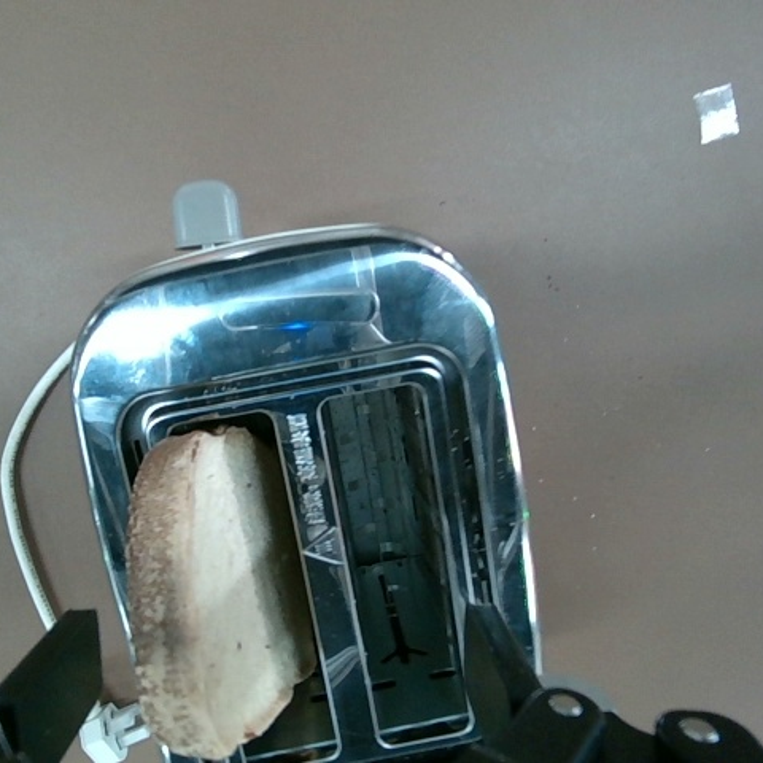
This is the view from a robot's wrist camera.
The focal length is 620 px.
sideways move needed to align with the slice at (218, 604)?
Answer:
2.1 centimeters left
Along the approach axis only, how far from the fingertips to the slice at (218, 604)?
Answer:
~2.0 centimeters
